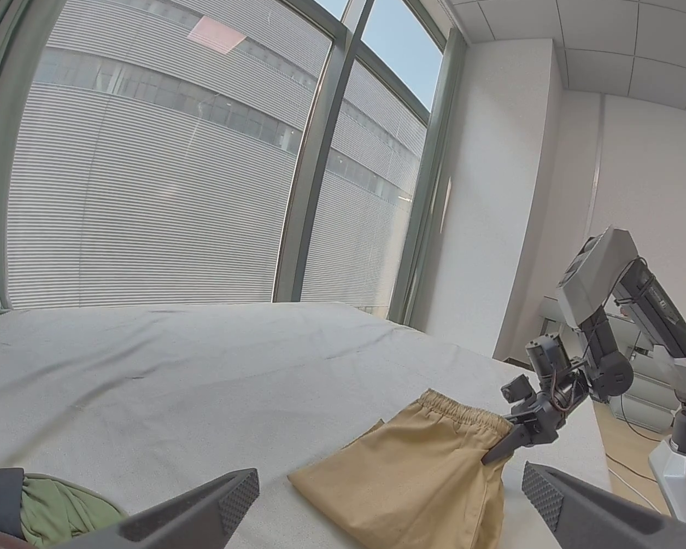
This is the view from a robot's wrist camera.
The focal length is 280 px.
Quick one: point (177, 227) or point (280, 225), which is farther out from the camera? Point (280, 225)
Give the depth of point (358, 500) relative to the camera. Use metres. 0.27m
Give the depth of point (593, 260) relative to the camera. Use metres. 0.30m
